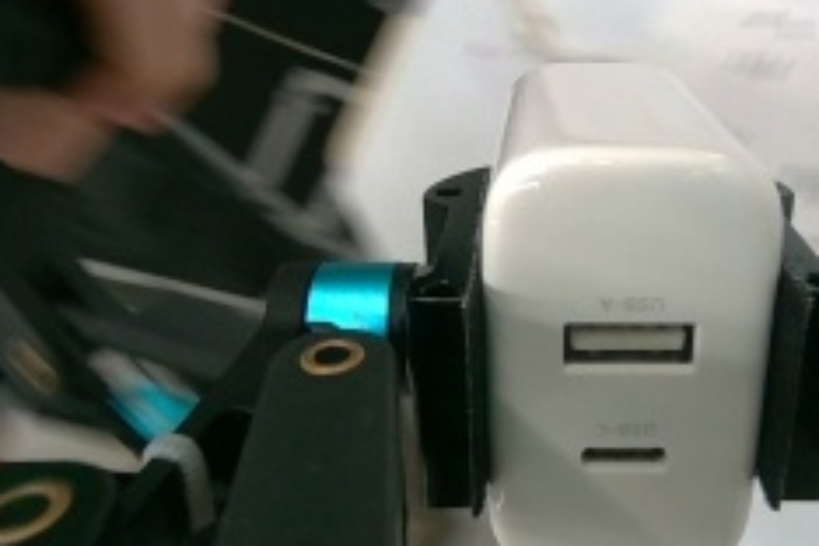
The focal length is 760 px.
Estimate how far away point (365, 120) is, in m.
0.590
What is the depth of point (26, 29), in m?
0.139
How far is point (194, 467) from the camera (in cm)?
6.5
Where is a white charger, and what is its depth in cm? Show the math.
Pixel: (631, 232)
Endpoints: (488, 318), (768, 318)
Size in pixels = 768 - 488 = 280 px
Real size ~ 2.9 cm
Distance = focal length * real size / size in pixels = 760 * 2.9 / 280 = 7.9 cm
